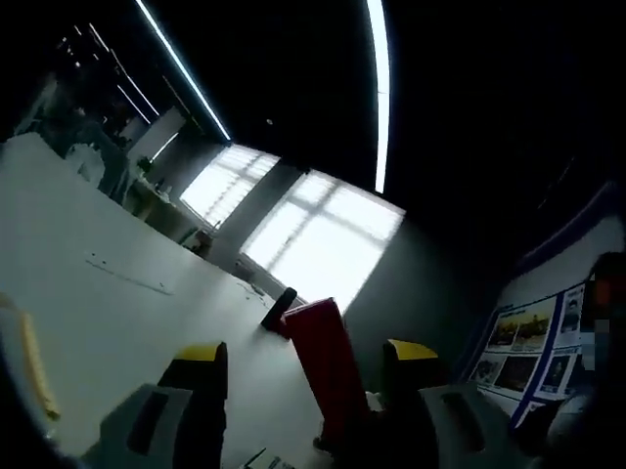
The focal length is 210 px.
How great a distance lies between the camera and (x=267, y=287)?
2631 mm

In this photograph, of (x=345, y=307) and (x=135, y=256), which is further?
(x=345, y=307)

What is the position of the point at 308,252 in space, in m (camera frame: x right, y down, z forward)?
(-0.028, 0.065, 2.717)

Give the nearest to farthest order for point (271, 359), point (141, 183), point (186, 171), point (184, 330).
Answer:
point (184, 330) < point (271, 359) < point (141, 183) < point (186, 171)

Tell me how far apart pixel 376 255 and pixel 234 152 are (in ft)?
11.534

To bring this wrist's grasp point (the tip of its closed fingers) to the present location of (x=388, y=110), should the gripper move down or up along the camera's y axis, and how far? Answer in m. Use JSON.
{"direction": "up", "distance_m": 1.145}

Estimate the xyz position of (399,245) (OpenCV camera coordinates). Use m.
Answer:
(1.120, -0.024, 2.447)

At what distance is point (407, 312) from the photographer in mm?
2114

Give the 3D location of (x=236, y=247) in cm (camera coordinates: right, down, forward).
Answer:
(-108.2, 0.1, 288.2)

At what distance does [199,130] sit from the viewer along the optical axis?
4301mm

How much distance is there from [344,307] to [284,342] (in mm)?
1584

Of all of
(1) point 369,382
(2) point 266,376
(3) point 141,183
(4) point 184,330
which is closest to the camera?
(4) point 184,330

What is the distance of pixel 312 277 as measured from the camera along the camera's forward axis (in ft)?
8.433

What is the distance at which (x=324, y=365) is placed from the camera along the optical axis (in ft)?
0.452

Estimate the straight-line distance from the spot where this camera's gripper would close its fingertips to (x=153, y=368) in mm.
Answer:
261

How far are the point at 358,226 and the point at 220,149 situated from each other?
11.329 feet

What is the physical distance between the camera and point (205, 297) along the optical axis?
663 mm

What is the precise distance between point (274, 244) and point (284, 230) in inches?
9.92

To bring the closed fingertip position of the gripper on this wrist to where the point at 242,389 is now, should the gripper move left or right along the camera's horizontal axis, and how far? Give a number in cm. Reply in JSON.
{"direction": "left", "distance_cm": 12.9}

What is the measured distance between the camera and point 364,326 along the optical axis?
2.178 meters

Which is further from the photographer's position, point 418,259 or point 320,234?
point 320,234

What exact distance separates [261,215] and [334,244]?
1173mm

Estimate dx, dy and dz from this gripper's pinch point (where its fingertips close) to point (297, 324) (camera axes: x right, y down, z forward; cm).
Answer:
(-0.7, 0.6, 2.0)

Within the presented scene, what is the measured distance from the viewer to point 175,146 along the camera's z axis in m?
4.481

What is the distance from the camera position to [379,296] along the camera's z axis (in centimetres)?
227.2

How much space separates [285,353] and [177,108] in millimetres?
5983

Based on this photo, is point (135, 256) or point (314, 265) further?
point (314, 265)
